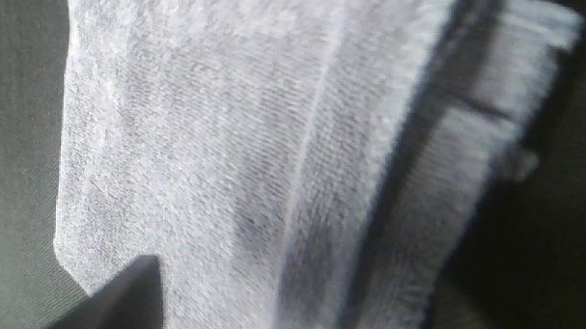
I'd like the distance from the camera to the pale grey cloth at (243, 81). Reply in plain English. Looks like 13.0 centimeters.
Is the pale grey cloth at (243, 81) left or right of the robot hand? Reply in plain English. Easy: left.
